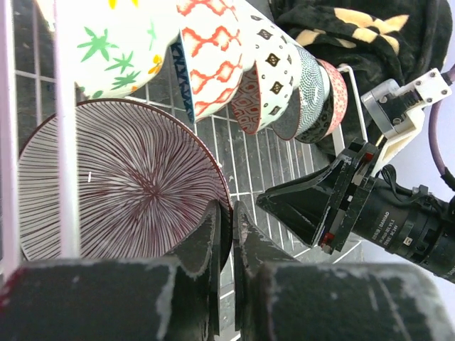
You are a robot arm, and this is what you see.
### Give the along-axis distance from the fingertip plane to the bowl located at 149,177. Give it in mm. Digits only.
28

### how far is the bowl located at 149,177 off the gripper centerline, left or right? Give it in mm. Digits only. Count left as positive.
49

